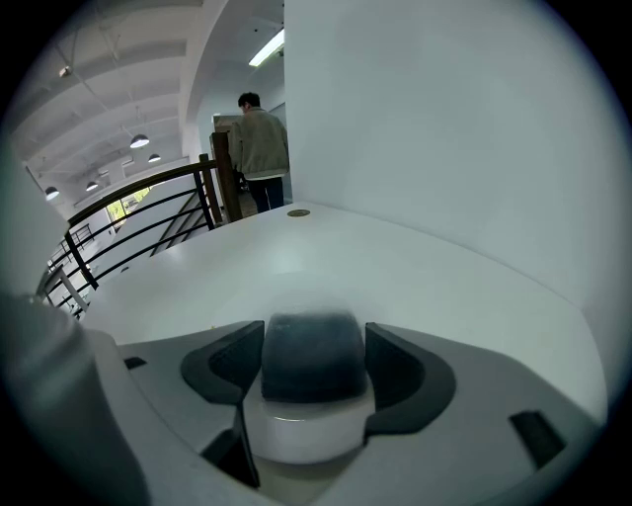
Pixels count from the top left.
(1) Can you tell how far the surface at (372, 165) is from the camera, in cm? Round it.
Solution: About 28 centimeters
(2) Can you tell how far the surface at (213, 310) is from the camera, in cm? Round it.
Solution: About 13 centimeters
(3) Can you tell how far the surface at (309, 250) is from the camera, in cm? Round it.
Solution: About 23 centimeters
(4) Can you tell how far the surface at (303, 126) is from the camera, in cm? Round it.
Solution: About 36 centimeters
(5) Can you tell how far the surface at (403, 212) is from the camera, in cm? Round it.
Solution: About 28 centimeters
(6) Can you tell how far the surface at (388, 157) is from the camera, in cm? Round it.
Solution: About 25 centimeters
